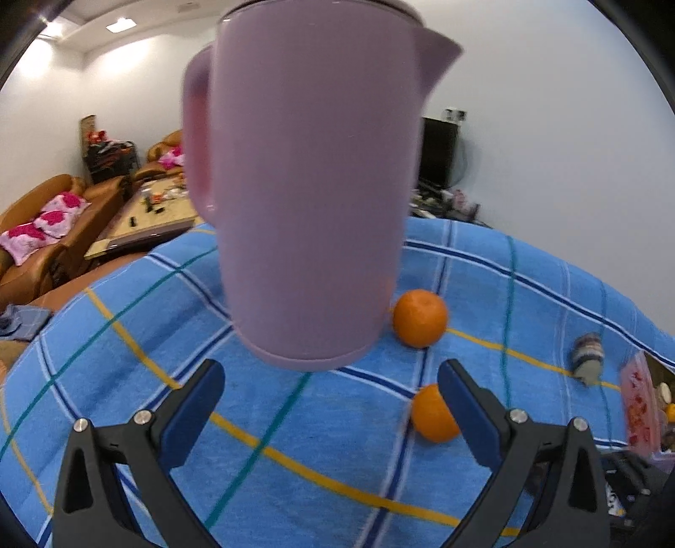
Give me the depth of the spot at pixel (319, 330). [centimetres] 15.5 centimetres
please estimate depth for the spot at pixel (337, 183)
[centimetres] 10.6 centimetres
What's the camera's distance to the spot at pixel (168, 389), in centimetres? 14.3 centimetres
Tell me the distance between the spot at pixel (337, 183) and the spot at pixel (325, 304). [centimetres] 6.8 centimetres
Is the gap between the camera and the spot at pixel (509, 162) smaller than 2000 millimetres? Yep
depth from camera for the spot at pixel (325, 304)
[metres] 0.145 metres
